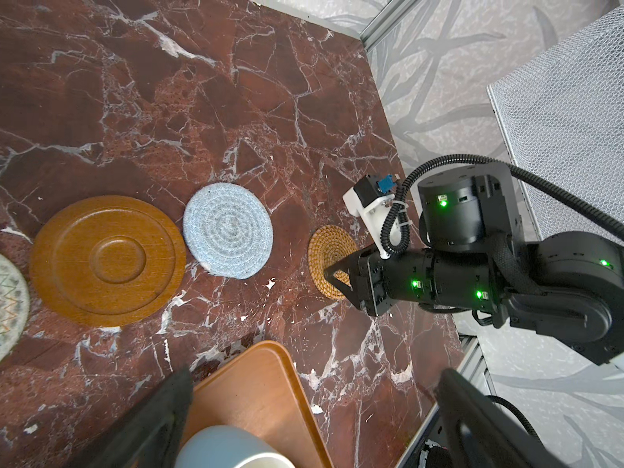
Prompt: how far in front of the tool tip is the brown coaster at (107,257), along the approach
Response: 5.6 inches

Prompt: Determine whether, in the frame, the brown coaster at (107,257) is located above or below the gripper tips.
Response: above

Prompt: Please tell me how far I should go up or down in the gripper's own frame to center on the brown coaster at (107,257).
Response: down: 1.3 inches

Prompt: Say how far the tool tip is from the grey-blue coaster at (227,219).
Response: 9.6 inches

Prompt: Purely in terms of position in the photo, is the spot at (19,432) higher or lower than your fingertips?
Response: lower

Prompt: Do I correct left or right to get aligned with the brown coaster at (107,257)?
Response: left

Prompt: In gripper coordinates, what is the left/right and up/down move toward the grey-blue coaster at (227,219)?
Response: left: 3.8 inches / down: 1.4 inches

